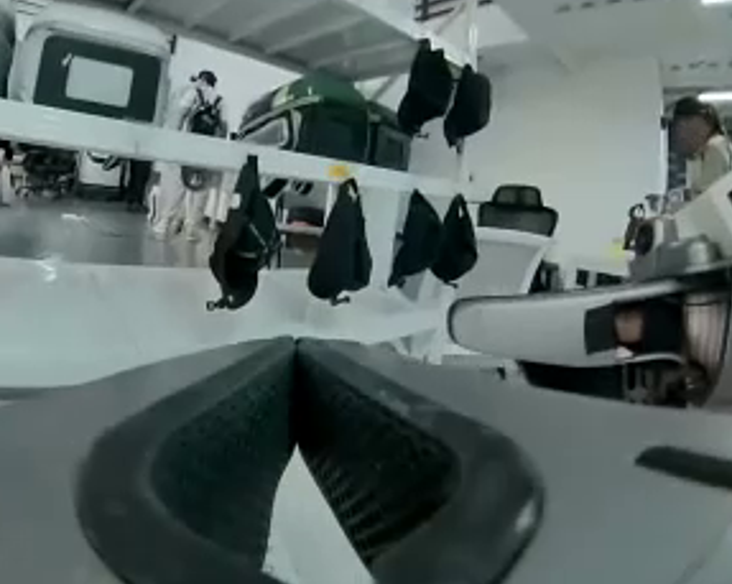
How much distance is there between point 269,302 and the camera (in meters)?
1.083

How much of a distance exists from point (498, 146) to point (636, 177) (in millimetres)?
1529

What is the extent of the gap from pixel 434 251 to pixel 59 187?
16.234ft

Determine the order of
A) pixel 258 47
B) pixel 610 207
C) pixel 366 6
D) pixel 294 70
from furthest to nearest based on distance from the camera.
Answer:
pixel 610 207, pixel 294 70, pixel 258 47, pixel 366 6

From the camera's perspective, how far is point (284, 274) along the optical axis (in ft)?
4.742

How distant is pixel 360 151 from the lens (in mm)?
1061

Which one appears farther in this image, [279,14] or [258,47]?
[258,47]

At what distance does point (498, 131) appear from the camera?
4.180 meters

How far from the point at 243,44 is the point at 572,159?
3938 millimetres

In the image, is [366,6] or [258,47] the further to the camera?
[258,47]

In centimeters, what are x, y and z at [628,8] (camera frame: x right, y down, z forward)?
(249.5, -221.3, 255.6)

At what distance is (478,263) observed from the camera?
1.440m

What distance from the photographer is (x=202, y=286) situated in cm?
106.6

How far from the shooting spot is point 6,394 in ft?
1.523

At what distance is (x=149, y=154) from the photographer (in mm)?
505

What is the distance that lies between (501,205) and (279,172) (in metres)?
2.107

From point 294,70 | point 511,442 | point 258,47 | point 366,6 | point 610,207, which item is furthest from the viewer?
point 610,207

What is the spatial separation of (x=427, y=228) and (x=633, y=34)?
3959 millimetres

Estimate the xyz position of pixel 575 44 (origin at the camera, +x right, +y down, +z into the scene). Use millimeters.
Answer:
(2391, -2415, 3407)

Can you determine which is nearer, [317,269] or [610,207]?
[317,269]

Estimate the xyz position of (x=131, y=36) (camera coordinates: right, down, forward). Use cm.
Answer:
(-43.2, -45.3, 51.1)

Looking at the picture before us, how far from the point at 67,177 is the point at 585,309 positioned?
5.435m

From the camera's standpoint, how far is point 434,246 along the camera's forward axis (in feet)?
3.317
